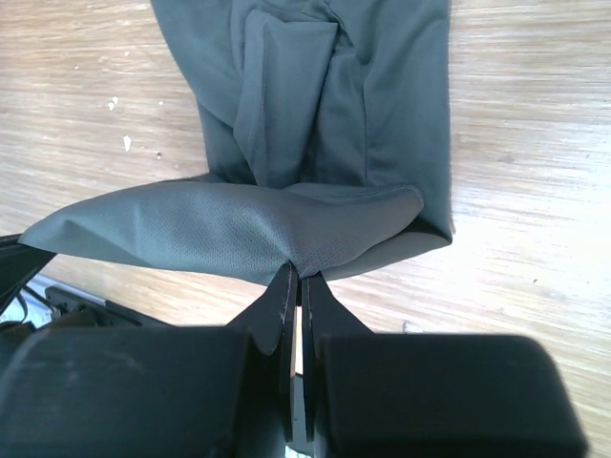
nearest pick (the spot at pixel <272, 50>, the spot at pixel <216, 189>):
the spot at pixel <216, 189>
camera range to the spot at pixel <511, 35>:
22.6 centimetres
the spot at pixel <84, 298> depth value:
53.8 centimetres
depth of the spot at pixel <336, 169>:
29.0 centimetres
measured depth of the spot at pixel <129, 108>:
38.5 centimetres
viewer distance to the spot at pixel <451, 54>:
24.3 centimetres
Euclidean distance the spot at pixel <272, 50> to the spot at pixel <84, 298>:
46.1 centimetres
